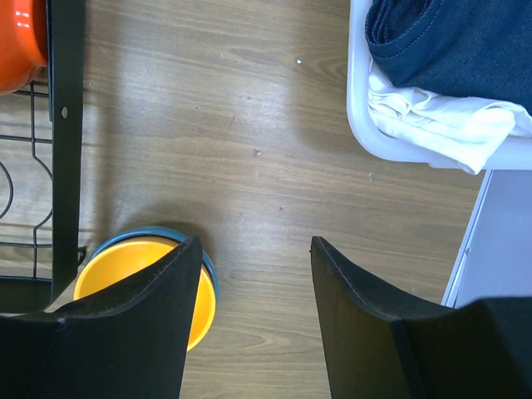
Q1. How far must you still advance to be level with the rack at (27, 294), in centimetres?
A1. 3.6 centimetres

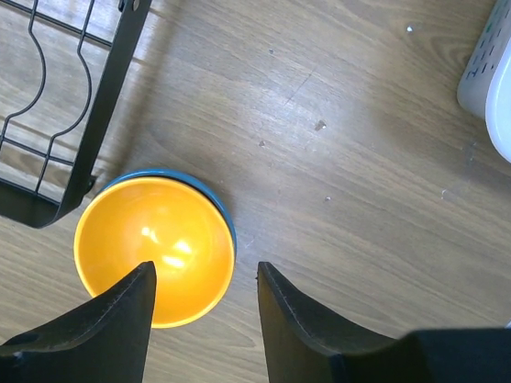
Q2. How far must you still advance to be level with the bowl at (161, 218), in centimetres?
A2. 10.3 centimetres

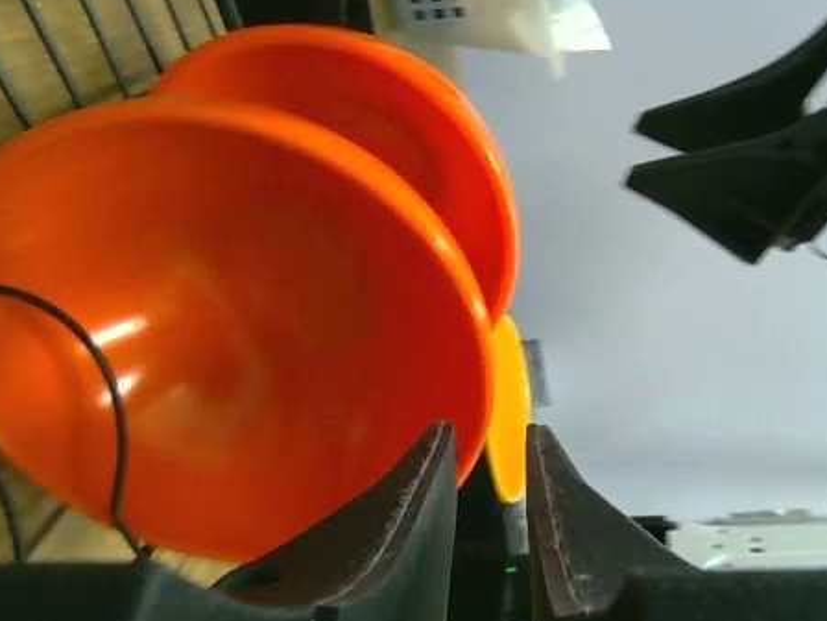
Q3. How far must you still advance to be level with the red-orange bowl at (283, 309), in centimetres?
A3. 4.6 centimetres

